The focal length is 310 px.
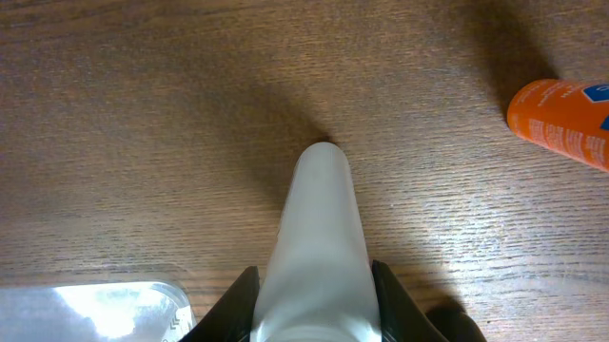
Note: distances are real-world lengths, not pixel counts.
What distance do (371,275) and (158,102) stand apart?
0.127m

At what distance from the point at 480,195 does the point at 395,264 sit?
59mm

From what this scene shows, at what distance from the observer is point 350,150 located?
0.153m

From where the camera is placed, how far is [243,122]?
0.493ft

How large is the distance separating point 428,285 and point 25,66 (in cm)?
23.9

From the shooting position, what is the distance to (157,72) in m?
0.144

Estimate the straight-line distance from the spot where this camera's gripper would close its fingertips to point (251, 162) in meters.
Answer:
0.078

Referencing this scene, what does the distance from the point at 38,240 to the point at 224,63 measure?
156 mm

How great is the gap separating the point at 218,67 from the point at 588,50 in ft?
0.533

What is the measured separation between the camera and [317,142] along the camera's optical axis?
0.497 ft

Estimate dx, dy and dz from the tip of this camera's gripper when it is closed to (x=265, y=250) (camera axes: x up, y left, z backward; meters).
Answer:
(-0.011, 0.020, -0.081)

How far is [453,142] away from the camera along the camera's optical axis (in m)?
0.149

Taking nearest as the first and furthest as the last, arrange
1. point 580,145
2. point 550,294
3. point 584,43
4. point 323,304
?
point 323,304 < point 580,145 < point 584,43 < point 550,294

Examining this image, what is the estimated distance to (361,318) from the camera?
68 millimetres

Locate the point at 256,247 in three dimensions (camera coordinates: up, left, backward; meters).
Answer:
(-0.044, 0.026, -0.175)

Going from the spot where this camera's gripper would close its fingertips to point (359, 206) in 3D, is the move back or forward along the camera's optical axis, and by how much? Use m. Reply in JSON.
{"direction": "forward", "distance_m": 0.068}

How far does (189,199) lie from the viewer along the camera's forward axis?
16.7 centimetres

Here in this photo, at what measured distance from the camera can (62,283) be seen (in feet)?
0.630

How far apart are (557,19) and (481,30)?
0.101 ft

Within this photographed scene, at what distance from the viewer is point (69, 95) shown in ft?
0.493

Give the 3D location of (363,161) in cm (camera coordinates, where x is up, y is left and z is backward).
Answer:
(0.4, -3.1, -15.4)

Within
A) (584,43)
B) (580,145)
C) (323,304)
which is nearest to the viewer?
(323,304)

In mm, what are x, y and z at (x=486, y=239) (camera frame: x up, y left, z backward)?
(-38, -100, -166)

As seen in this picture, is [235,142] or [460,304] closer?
[235,142]

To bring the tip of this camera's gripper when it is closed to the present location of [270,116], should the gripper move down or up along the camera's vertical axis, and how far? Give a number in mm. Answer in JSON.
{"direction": "up", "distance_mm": 61}

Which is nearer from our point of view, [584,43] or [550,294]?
[584,43]
